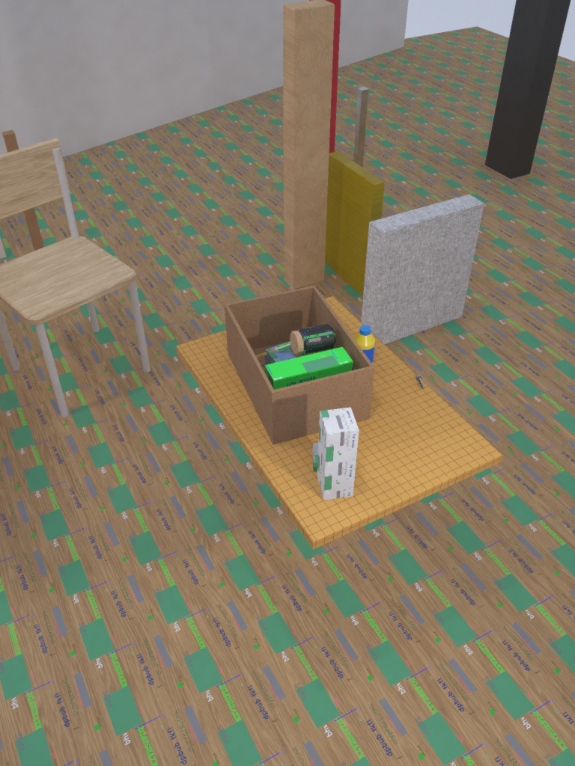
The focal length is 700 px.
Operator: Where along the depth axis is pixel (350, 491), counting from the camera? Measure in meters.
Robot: 1.58 meters
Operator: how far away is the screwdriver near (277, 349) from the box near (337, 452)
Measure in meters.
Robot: 0.45 meters
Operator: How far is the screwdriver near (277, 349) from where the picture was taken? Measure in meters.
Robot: 1.85 meters
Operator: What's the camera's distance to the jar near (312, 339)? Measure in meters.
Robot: 1.78 meters
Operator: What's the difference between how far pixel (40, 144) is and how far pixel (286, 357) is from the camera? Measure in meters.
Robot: 0.66 meters
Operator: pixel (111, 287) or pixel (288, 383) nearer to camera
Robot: pixel (288, 383)
